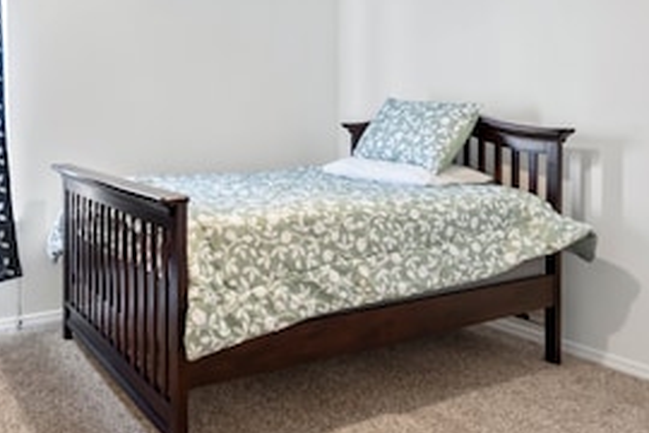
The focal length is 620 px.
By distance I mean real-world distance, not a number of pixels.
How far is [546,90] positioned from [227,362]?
2.11 metres

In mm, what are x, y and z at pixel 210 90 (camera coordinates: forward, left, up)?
(3656, 702, 767)

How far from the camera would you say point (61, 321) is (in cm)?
316

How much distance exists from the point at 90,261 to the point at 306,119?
6.44 ft

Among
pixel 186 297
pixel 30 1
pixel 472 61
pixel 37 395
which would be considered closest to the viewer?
pixel 186 297

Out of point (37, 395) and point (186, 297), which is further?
point (37, 395)

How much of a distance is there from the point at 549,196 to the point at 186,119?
6.25 feet

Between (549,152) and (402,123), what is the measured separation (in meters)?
0.68

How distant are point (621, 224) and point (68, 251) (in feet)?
8.18

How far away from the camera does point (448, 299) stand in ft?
9.13

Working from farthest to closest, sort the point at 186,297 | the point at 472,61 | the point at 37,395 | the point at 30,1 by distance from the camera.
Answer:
the point at 472,61 > the point at 30,1 > the point at 37,395 > the point at 186,297

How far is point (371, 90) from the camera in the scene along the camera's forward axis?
161 inches

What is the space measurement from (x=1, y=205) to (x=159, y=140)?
38.6 inches

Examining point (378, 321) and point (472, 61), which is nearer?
point (378, 321)

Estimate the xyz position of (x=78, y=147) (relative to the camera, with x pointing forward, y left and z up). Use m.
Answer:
(3.17, 1.34, 0.36)

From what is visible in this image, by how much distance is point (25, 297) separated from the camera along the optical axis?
3.11 metres

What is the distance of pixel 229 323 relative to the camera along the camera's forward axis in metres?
2.07

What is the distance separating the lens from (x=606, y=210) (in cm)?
314

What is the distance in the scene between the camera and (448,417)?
8.48 ft

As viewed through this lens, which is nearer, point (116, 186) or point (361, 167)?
point (116, 186)

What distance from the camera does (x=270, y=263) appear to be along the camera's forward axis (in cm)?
220

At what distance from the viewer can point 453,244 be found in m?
2.73

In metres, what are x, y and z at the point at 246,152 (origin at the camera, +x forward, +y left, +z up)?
(3.88, 0.51, 0.41)
